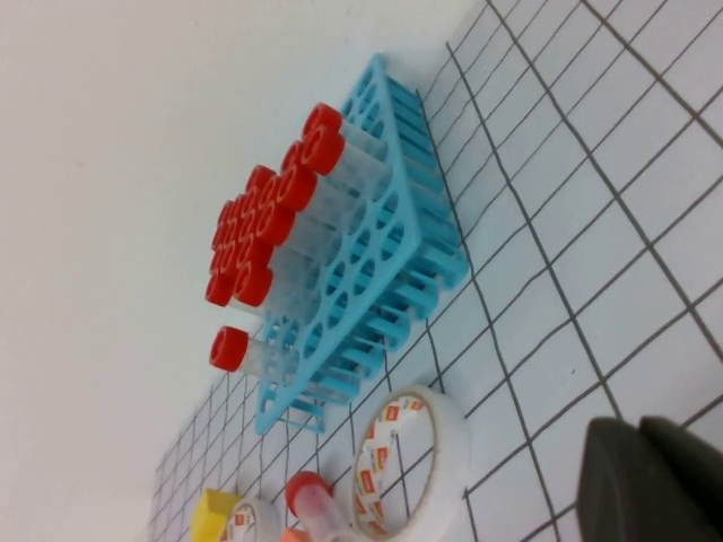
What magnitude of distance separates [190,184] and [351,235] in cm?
22.6

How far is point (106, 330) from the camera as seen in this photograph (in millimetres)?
699

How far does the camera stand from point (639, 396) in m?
0.26

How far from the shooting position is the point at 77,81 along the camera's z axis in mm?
536

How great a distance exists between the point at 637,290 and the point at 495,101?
198 millimetres

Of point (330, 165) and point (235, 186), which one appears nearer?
point (330, 165)

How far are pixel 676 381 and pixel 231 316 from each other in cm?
50.8

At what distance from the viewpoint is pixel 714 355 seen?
24.3 centimetres

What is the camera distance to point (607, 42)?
0.36 metres

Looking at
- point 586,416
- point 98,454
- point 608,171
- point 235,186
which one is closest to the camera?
point 586,416

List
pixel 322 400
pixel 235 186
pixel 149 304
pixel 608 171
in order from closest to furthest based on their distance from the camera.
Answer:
pixel 608 171, pixel 322 400, pixel 235 186, pixel 149 304

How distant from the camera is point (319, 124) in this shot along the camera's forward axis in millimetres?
420

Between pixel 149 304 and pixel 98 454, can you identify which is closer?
pixel 149 304

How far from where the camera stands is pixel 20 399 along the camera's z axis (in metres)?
0.75

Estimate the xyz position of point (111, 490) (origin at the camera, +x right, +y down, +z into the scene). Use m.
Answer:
(-0.303, 0.268, 0.867)

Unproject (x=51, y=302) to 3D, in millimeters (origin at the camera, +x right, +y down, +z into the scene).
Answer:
(-293, 23, 671)

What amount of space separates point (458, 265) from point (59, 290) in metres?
0.44

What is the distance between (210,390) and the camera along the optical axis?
29.76 inches

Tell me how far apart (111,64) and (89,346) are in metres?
0.31

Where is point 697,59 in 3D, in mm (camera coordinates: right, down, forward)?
(152, -97, 304)

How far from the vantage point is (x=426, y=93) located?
533 mm

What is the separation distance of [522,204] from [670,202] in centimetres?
9.6

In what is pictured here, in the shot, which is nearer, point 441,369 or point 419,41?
point 441,369
